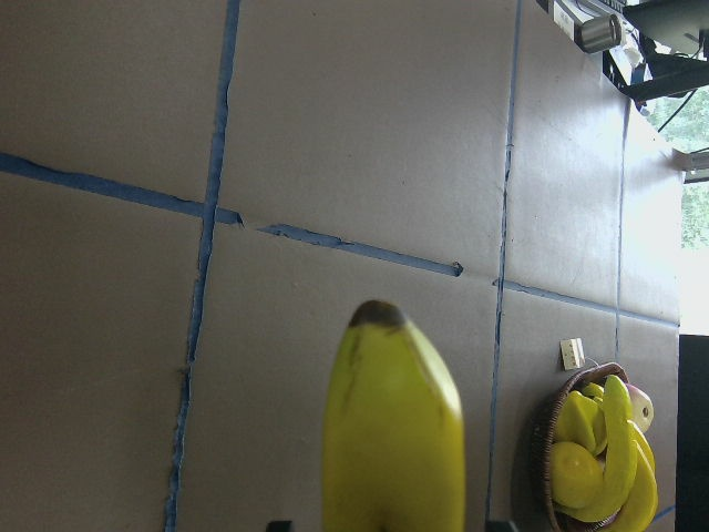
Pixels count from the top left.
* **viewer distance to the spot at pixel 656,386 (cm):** 104.5
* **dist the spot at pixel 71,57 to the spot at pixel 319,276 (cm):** 22.8
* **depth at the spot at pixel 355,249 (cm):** 45.7
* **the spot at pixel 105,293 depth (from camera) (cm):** 30.9
